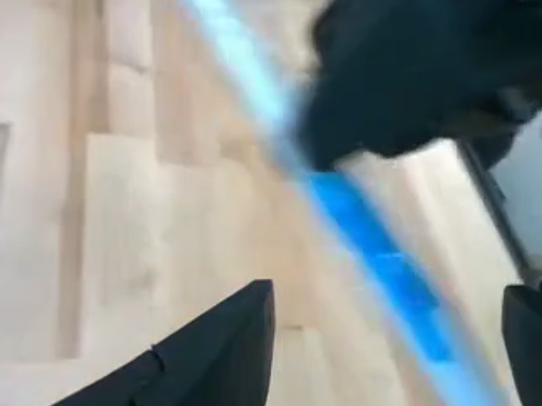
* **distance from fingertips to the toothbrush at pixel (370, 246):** 15 mm.
